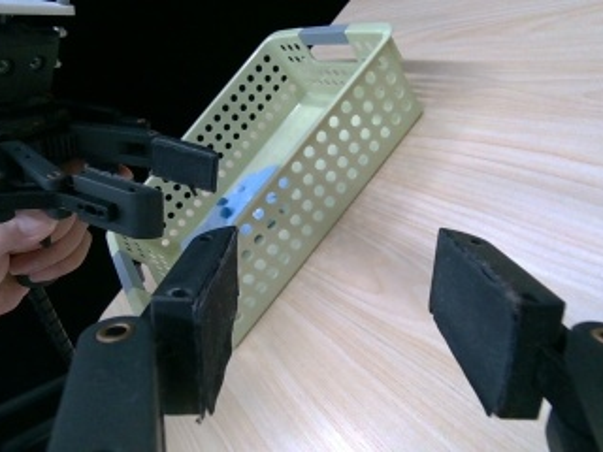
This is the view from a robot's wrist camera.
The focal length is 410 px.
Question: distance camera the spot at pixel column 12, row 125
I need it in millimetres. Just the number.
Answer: 207

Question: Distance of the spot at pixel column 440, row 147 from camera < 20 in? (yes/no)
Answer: Yes.

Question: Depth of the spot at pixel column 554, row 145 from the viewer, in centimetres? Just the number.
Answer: 27

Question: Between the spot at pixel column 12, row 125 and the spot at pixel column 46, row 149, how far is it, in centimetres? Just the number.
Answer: 2

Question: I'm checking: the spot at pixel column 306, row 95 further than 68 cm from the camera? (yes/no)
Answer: No.

